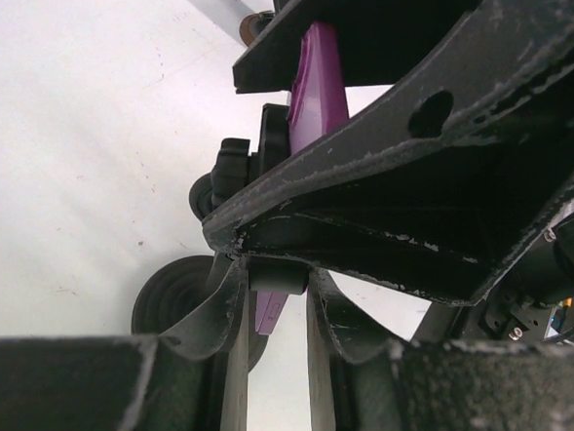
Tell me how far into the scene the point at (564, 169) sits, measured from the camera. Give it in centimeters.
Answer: Estimated at 6.4 cm.
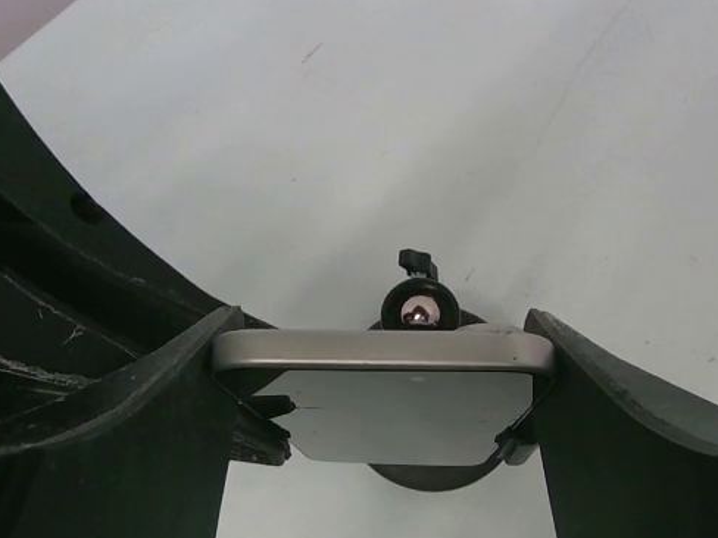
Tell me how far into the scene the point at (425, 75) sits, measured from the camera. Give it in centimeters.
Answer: Estimated at 45.5 cm.
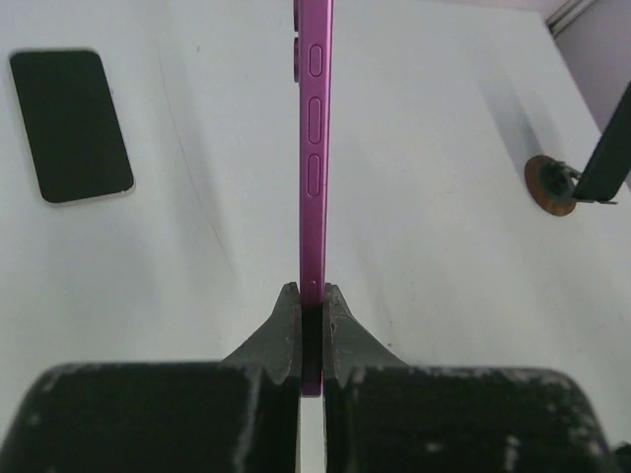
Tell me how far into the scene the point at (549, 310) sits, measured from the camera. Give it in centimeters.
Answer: Estimated at 47.0 cm.
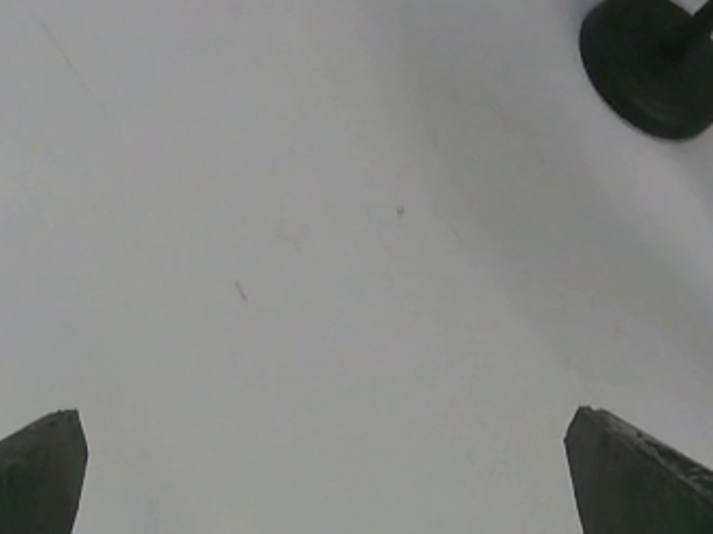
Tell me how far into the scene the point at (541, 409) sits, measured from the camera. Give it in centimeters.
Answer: Estimated at 44.5 cm.
